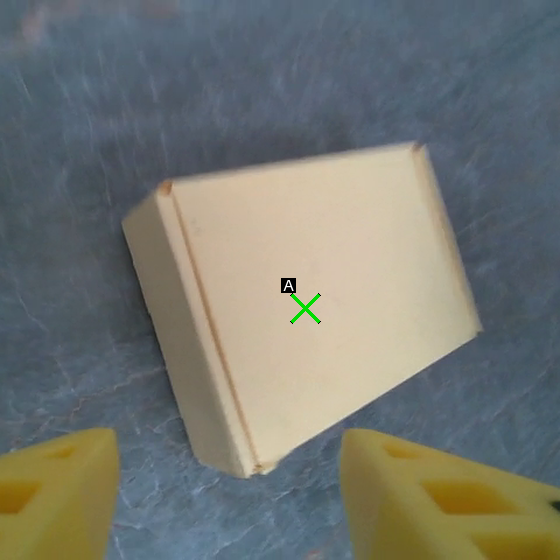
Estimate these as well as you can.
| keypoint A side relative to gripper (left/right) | Right. |
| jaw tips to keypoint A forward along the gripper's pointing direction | 8.4 centimeters. |
